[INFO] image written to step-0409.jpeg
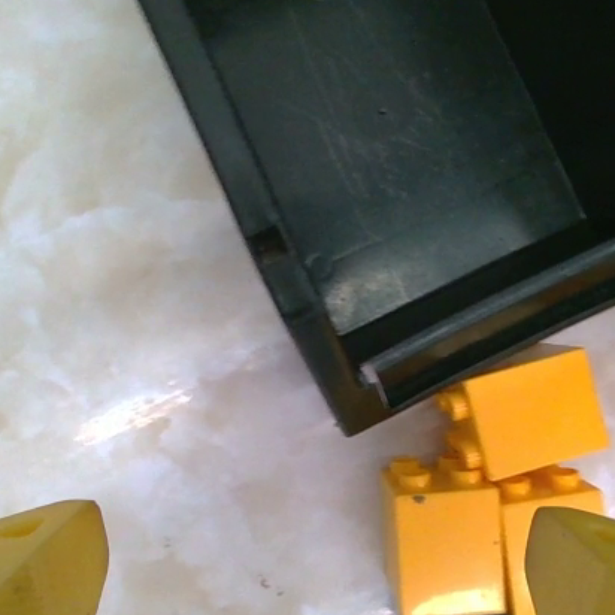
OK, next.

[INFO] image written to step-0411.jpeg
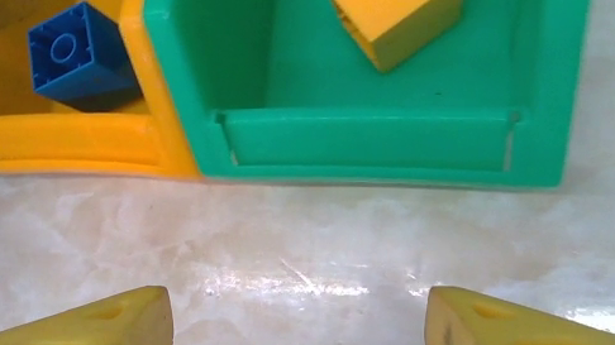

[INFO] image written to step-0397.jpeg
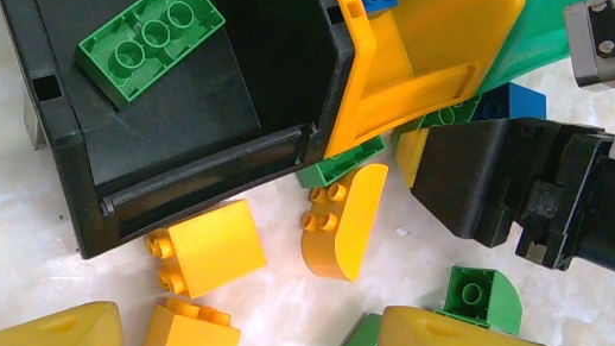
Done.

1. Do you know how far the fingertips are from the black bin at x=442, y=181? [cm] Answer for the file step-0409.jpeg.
14.4 centimetres.
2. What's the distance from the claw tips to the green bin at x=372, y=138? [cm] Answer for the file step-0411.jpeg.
7.5 centimetres.
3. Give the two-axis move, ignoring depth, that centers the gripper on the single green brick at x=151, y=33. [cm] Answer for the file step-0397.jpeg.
Left 4.6 centimetres and up 2.8 centimetres.
